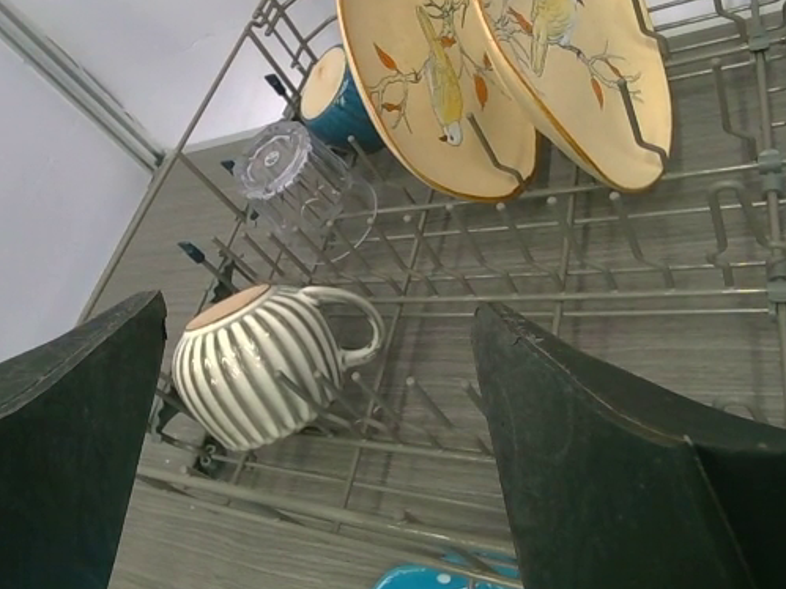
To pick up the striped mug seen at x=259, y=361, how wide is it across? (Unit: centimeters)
11.2
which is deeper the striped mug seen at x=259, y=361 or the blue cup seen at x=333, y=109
blue cup
